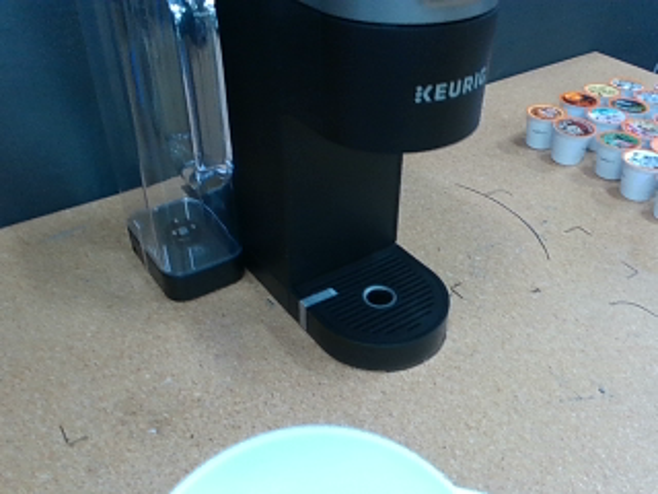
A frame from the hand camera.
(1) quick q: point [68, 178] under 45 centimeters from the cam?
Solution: Nope.
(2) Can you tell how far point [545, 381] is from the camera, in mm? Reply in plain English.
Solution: Point [545, 381] sits 495 millimeters from the camera.
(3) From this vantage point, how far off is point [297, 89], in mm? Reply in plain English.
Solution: From where the picture was taken, point [297, 89] is about 408 millimeters away.
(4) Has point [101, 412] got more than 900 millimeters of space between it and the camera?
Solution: Nope.
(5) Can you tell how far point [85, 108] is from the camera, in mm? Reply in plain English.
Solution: From the lens, point [85, 108] is about 648 millimeters away.
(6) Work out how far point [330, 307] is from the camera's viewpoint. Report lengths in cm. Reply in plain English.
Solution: The camera is separated from point [330, 307] by 51.8 centimeters.
